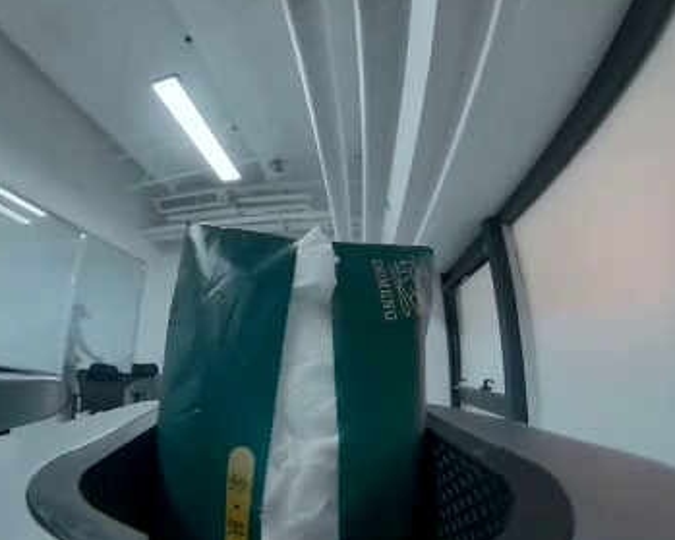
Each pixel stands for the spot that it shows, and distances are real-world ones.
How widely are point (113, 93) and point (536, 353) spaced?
3.762 meters

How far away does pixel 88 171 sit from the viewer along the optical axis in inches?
95.28

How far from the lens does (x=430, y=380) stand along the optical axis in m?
2.096

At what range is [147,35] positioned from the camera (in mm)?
1606

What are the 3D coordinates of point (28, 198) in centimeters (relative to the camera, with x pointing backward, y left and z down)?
(-173.8, 279.6, -65.2)

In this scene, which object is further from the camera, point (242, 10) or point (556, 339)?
point (242, 10)

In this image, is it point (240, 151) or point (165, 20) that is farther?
point (240, 151)

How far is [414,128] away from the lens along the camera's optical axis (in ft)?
3.911

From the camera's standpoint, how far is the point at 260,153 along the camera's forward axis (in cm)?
301.7

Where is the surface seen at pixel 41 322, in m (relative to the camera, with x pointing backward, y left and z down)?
(-1.912, 2.765, 0.536)

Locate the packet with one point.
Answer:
(291, 480)

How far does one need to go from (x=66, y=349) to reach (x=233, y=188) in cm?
261.4

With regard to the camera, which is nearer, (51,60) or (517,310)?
(517,310)

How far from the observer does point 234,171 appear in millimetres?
2509

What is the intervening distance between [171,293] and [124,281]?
0.635 m

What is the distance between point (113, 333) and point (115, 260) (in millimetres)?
898

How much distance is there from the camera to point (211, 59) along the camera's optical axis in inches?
74.13

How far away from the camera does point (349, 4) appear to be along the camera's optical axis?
145.9 centimetres
